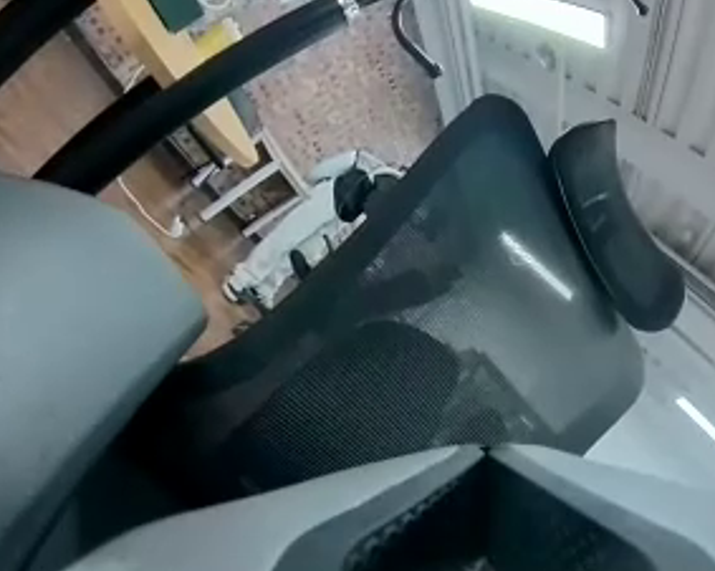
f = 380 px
- Which lies at the greater depth: point (362, 109) or point (572, 79)?
= point (362, 109)
- Between point (301, 77) and point (317, 152), how much farther out is the latter (m)? Leave out the unit.
= 0.5
- Verify: point (415, 1) has smaller depth from the camera than point (243, 483).
= No
- How far are point (572, 79) and point (301, 77) from each other (m)? Leave out the unit.
= 2.1
- Tell me the distance between the camera and point (342, 289). I need it in m. Leave out the unit.
= 0.3
- How far apart, point to point, are point (362, 109) and point (415, 1) (m)? Leave out the unit.
= 1.0
